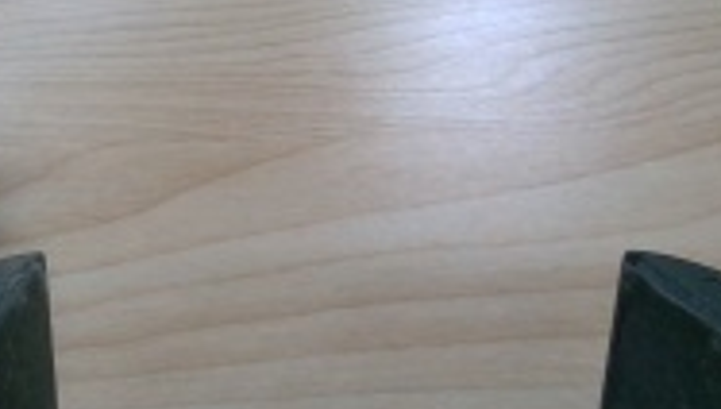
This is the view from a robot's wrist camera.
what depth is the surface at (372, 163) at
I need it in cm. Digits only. 17.4
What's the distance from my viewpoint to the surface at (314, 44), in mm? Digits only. 204
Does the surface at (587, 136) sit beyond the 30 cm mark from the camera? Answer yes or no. No.
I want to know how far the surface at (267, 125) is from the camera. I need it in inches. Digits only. 7.3
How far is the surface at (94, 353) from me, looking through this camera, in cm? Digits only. 14.5
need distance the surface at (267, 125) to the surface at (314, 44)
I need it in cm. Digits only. 3.0
